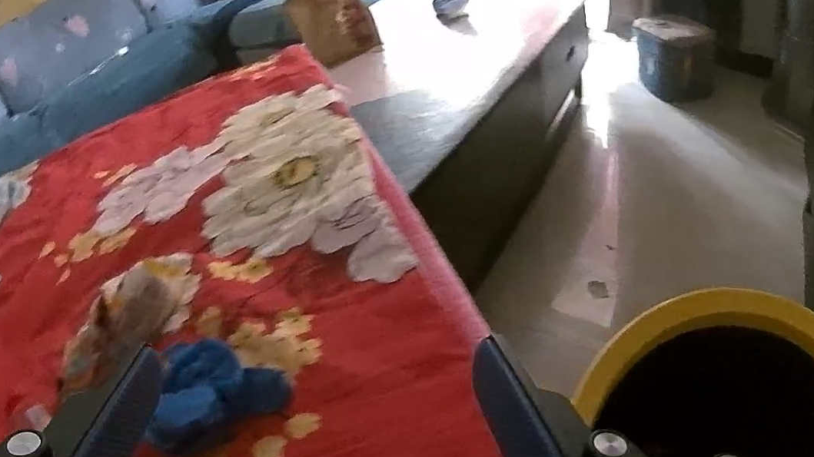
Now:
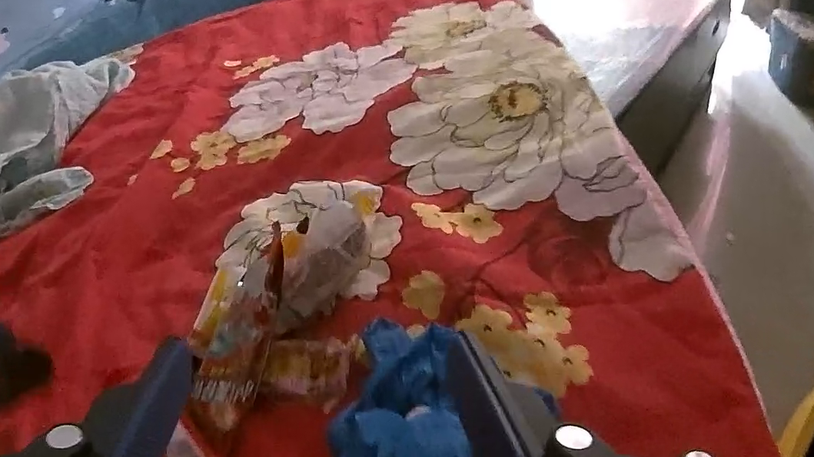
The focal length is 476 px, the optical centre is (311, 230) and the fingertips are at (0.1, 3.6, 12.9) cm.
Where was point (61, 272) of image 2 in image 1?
out of view
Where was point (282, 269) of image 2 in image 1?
[108, 316]
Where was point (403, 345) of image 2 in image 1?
[184, 353]
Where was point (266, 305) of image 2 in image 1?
[98, 338]
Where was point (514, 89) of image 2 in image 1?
[295, 163]
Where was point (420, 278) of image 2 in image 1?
[207, 312]
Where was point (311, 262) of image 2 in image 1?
[127, 309]
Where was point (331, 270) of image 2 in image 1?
[141, 313]
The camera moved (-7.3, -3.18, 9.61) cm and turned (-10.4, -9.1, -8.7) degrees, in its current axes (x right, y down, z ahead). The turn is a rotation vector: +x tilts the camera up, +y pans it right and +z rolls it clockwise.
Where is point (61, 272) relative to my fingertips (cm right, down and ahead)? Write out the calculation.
Match in image 1: out of view, so can't triangulate
Depth by eye ≈ 30.1 cm
Right of the camera ≈ -17.6 cm
Down from the camera ≈ 3.0 cm
From the fingertips = (right, down, depth) − fingertips = (-17.6, 3.0, 30.1) − (0.1, 3.6, 12.9) = (-17.7, -0.6, 17.2) cm
Between the fingers? no
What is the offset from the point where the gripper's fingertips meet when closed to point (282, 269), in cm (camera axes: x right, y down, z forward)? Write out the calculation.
Match in image 1: (108, 316)
Lens distortion: too large to triangulate
Depth by eye ≈ 20.0 cm
Right of the camera = (x − centre x) × depth ÷ focal length = (282 − 311) × 20.0 ÷ 476 = -1.2 cm
Down from the camera = (y − centre y) × depth ÷ focal length = (269 − 230) × 20.0 ÷ 476 = 1.6 cm
From the fingertips = (right, down, depth) − fingertips = (-1.2, 1.6, 20.0) − (0.1, 3.6, 12.9) = (-1.3, -2.0, 7.1) cm
Between the fingers? no
